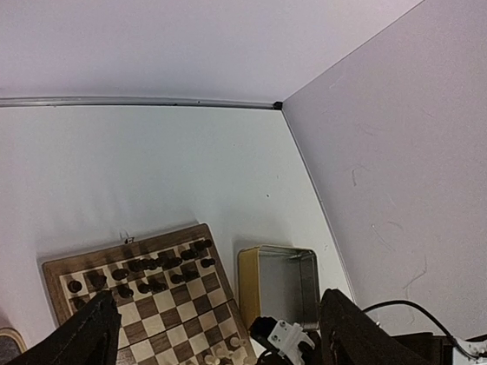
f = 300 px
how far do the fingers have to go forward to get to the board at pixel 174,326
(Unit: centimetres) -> 18.6 cm
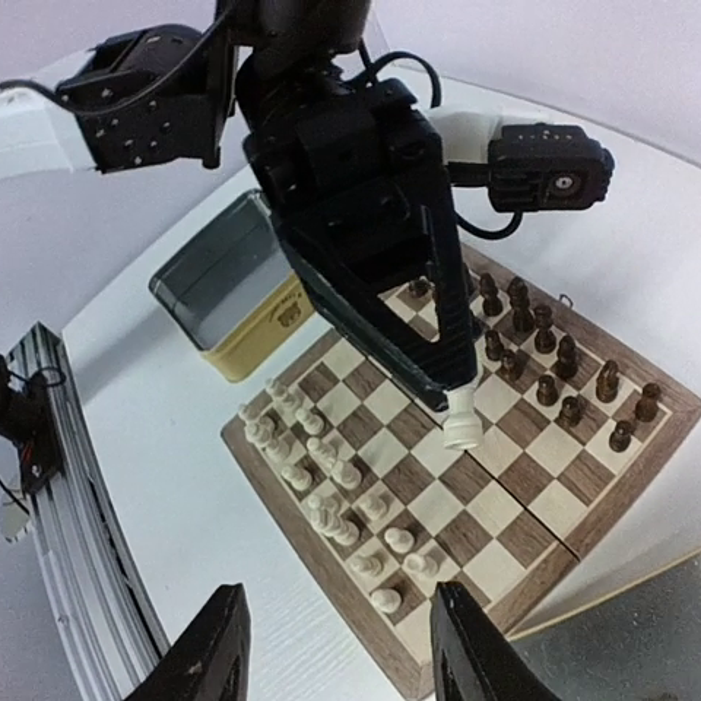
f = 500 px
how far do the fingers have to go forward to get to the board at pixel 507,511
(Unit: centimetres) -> 17.2 cm
